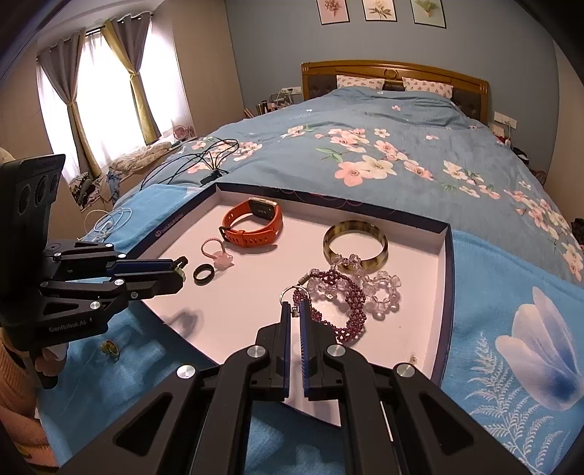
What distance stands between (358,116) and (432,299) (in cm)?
93.8

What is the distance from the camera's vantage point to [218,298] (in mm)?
186

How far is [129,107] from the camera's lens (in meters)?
1.51

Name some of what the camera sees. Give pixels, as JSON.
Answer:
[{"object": "thin silver ring", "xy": [289, 291]}]

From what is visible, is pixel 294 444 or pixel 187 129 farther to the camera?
pixel 187 129

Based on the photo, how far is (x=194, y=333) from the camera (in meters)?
0.16

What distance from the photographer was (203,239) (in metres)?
0.25

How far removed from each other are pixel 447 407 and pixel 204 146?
113.6cm

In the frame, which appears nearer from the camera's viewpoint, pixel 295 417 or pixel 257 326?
pixel 295 417

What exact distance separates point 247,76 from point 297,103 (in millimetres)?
798

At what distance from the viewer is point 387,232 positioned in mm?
207

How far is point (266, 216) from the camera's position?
0.823 feet

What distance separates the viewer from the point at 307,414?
0.357ft

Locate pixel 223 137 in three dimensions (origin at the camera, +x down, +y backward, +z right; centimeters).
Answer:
(-58.7, -99.7, -35.8)

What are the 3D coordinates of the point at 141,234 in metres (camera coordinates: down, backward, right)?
(-0.028, -0.274, -0.222)

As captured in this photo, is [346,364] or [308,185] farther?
[308,185]

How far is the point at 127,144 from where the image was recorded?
1715 millimetres

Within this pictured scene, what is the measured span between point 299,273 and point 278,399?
0.433ft
